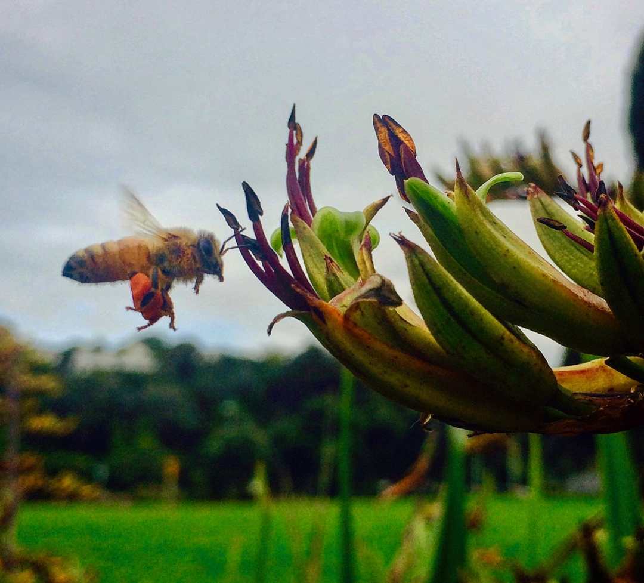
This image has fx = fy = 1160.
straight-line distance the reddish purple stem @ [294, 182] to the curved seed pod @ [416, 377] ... 0.9 inches
